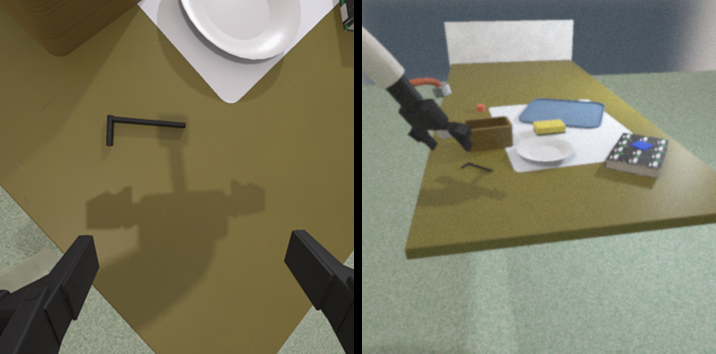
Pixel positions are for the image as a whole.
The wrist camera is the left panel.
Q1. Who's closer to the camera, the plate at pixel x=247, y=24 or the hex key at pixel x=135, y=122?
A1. The hex key is in front.

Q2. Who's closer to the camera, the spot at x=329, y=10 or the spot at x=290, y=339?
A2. The spot at x=329, y=10 is in front.

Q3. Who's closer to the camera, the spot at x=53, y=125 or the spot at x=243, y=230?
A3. The spot at x=53, y=125 is in front.

